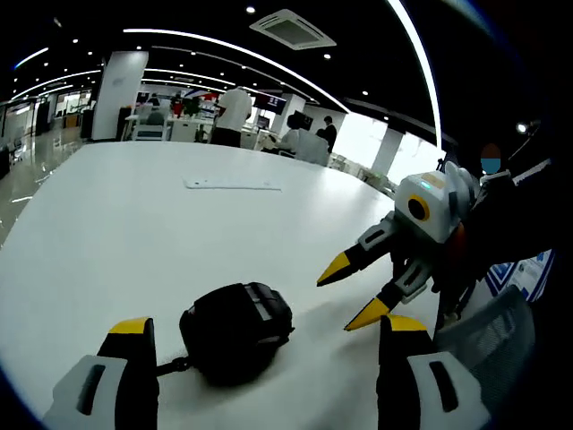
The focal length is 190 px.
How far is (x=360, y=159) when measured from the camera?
539.3cm

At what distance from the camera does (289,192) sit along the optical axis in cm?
63.2

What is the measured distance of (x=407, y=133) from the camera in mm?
4136

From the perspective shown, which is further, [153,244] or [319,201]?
[319,201]

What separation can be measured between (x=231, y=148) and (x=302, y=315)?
1054 mm

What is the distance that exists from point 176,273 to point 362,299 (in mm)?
281

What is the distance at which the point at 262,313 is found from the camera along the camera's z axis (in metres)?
0.112

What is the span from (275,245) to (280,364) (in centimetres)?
20.7

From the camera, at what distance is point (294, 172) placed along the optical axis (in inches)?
37.85

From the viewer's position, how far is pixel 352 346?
19.3 cm

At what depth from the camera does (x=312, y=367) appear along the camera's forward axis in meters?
0.159

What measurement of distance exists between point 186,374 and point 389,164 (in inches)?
240.05

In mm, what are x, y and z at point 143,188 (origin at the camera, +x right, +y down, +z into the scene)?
(-297, -88, 346)

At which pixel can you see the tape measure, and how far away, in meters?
[237, 330], 0.105 meters

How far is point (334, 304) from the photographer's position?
252mm

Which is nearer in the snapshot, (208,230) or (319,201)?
(208,230)

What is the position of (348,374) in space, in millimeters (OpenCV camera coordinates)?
(81, 165, 156)

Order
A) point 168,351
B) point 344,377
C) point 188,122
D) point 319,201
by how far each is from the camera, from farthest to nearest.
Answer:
point 188,122 > point 319,201 > point 344,377 > point 168,351
